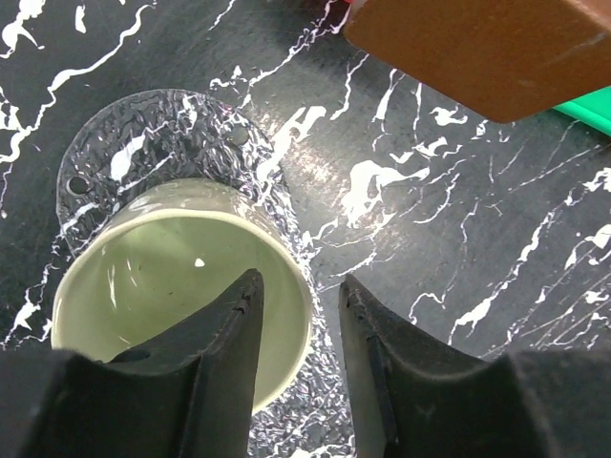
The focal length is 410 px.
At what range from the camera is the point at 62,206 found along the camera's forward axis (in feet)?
0.679

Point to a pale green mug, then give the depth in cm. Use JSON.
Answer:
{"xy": [156, 277], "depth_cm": 21.2}

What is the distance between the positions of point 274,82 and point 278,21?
2.9cm

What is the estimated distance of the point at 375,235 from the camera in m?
0.251

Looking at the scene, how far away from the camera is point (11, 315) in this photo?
21.5cm

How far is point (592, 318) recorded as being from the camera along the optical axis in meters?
0.312

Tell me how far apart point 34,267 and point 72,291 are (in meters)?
0.098

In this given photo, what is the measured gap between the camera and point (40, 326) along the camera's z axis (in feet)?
0.724

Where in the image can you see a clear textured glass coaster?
(156, 143)

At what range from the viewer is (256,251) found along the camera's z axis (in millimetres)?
219

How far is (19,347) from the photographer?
22.0 cm

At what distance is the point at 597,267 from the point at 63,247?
351 mm

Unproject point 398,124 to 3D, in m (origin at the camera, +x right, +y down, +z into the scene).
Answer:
(0.053, -0.059, 0.235)

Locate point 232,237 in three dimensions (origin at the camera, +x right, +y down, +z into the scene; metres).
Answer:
(-0.039, 0.004, 0.219)

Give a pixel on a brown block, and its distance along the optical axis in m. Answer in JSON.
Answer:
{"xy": [501, 48], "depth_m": 0.126}

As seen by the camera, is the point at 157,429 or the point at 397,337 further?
the point at 397,337

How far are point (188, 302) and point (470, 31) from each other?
175mm

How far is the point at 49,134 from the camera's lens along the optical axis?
19.7 cm

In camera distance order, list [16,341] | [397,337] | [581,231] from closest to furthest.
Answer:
[397,337]
[16,341]
[581,231]

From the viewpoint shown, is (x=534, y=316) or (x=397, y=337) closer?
(x=397, y=337)
